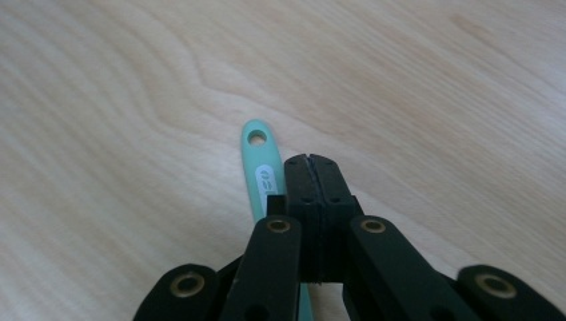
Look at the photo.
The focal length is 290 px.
Is the spot at (179, 83) at less than 30 cm from the camera?
Options: Yes | No

Yes

Is the mint-green handle at (258, 175) at less than 7 cm from the camera?
Options: No | Yes

No

Is the spot at (79, 260) at less than 20 cm from the camera?
Options: Yes | No

Yes

Is the spot at (30, 134) at less than 6 cm from the camera?
Options: Yes | No

No

Is the spot at (509, 225) at less than 20 cm from the camera?
Options: No | Yes

Yes

Is the spot at (349, 56) at less than 9.6 cm from the camera?
Options: Yes | No

No

What distance separates the spot at (216, 232) from the camera?
Options: 11 cm | 6 cm | 2 cm | 3 cm

11 cm

